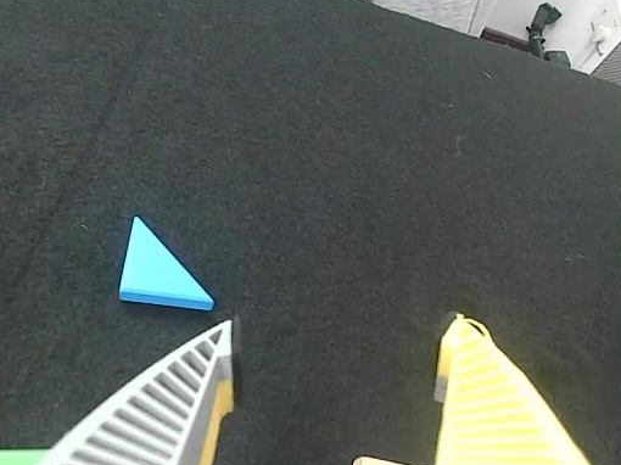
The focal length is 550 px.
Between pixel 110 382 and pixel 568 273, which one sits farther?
pixel 568 273

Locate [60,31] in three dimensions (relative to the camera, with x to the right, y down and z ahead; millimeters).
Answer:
(-121, -98, 263)

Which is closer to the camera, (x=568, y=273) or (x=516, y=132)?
(x=568, y=273)

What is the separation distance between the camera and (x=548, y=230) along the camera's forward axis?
28.0 cm

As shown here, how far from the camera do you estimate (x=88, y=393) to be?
0.581 ft

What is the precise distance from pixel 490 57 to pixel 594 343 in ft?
0.601

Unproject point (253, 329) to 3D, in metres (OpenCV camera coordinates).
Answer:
(-0.021, 0.037, 0.207)

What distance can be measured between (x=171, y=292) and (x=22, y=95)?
0.386 feet

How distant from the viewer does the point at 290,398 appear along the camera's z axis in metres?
0.197

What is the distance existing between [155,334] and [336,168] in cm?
11.8

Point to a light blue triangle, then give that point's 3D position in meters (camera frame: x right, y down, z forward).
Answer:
[157, 273], at (-0.056, 0.015, 0.201)

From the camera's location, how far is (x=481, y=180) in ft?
0.940

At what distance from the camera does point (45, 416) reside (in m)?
0.170

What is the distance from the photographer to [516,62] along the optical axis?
35.2 cm

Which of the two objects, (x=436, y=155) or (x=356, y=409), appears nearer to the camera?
(x=356, y=409)

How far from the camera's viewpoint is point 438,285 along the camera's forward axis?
0.243 meters

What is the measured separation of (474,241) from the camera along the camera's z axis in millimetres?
263

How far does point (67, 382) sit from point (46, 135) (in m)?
0.109
